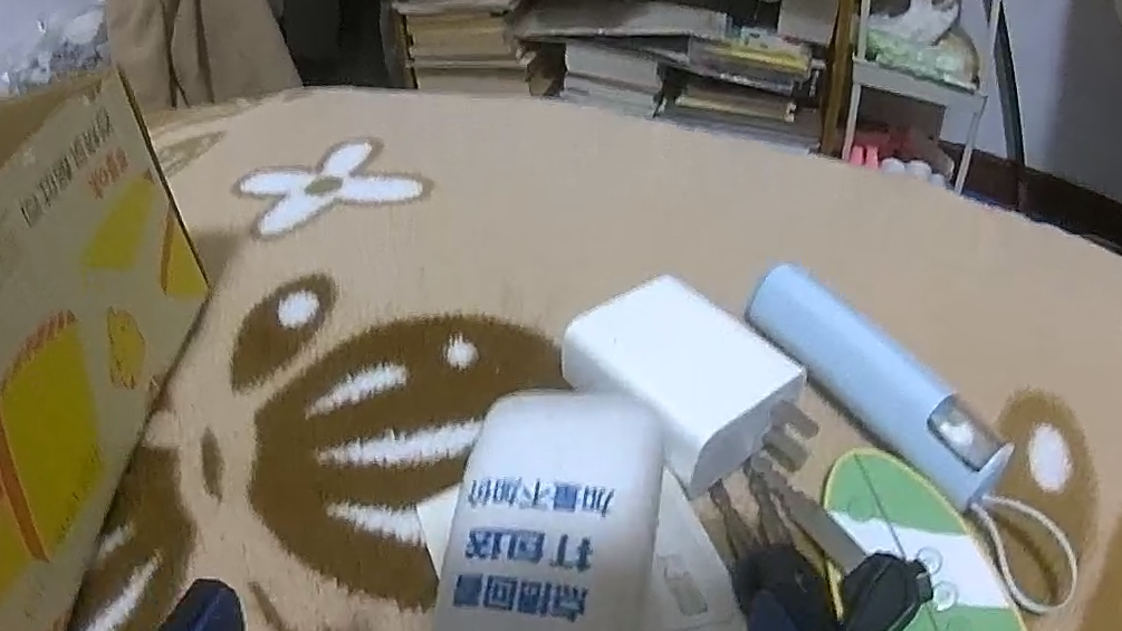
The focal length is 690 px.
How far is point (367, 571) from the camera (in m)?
0.193
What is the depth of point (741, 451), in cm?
19.9
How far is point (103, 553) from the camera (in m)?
0.204
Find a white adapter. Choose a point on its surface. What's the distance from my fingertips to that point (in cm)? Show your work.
Where the fingertips would meet: pixel (499, 591), depth: about 12.9 cm
White adapter: pixel (662, 346), depth: about 20.7 cm
Ahead = object depth - fingertip depth = 20.7 - 12.9 = 7.8 cm
Right of the fingertips: about 5.1 cm
Down from the fingertips: about -5.3 cm
Straight-line distance = sqrt(ahead^2 + right^2 + down^2) = sqrt(7.8^2 + 5.1^2 + (-5.3)^2) = 10.7 cm
